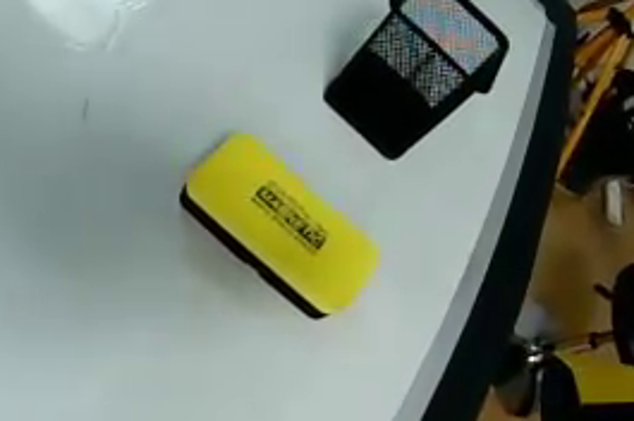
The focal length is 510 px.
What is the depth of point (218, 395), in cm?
23.5
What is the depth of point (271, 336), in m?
0.261
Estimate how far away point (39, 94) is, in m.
0.278
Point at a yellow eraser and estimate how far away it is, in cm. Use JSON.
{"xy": [250, 199], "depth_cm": 26.6}
